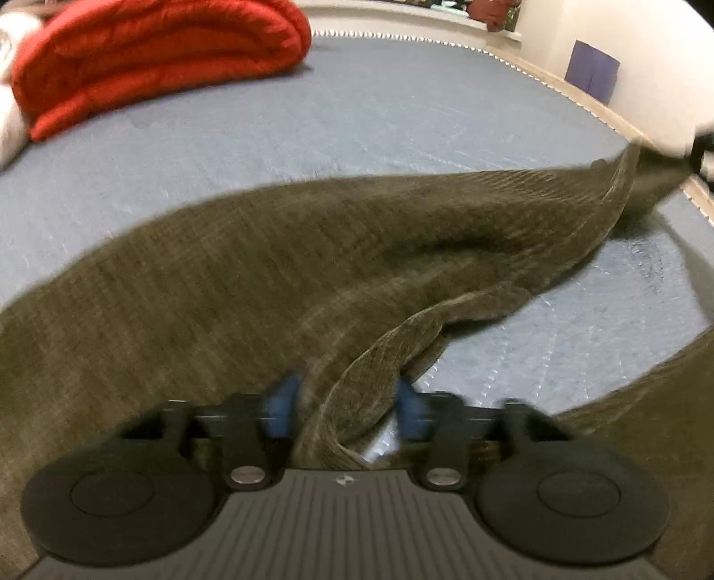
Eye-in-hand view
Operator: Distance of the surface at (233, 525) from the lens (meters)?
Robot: About 0.047 meters from the camera.
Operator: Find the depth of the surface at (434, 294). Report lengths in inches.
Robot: Roughly 7.0 inches.
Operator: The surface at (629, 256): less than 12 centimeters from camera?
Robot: no
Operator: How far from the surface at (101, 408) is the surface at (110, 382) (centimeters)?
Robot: I get 1.6 centimeters.
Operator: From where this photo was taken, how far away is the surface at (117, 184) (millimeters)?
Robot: I'd say 279 millimeters.
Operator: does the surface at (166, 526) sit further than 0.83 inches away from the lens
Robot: yes
